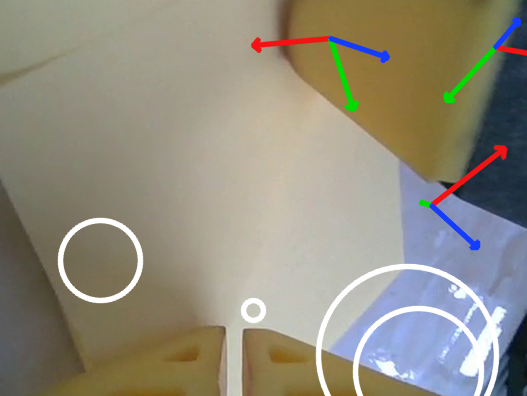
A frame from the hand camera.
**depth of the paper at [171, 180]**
9.2 cm

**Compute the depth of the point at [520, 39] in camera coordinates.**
7.5 cm

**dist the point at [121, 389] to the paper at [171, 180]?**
3.5 cm

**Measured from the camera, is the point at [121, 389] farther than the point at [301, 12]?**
No

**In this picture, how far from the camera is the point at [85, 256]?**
8.3 cm

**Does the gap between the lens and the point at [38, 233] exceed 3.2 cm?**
Yes

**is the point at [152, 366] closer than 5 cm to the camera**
No

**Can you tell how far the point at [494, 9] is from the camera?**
7.2 cm

